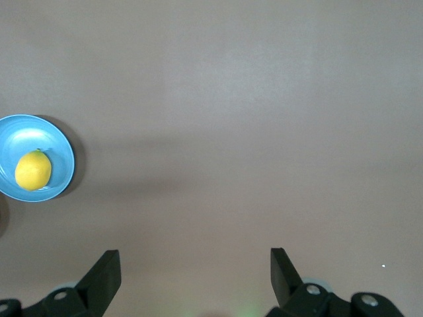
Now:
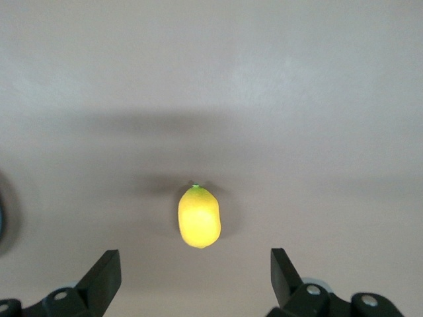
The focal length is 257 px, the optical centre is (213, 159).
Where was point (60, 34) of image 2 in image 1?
[115, 30]
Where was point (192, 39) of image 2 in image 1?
[201, 30]
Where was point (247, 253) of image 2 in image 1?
[245, 174]
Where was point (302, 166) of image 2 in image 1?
[276, 110]
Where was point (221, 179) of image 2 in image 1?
[225, 122]
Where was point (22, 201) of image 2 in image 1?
[87, 149]
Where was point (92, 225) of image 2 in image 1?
[137, 162]
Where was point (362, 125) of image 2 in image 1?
[311, 80]
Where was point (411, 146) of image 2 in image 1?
[342, 92]
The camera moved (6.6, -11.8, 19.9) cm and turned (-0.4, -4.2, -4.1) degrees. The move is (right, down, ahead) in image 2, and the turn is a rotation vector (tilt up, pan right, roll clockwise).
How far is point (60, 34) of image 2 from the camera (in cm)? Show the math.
Same point in image 1: (115, 30)
Lens distortion: small
Without the rotation = (115, 30) rotated by (0.4, 4.2, 4.1) degrees = (145, 25)
Disparity in x = 145 - 60 = 85 px
Pixels from centre = 145 - 213 = -68 px
Depth = (focal length × move right - pixels from centre × move ahead) / disparity = (257 × 6.6 - (-68) × 19.9) / 85 = (1696.2 - (-1353.2)) / 85 = 3049.4 / 85 = 35.9 cm
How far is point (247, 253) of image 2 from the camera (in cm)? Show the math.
Same point in image 1: (245, 174)
Lens distortion: small
Without the rotation = (245, 174) rotated by (0.4, 4.2, 4.1) degrees = (263, 175)
Disparity in y = 175 - 253 = -78 px
Pixels from centre = 175 - 159 = 16 px
Depth = (focal length × move down - pixels from centre × move ahead) / disparity = (257 × (-11.8) - 16 × 19.9) / (-78) = (-3032.6 - 318.4) / (-78) = -3351 / (-78) = 43.0 cm
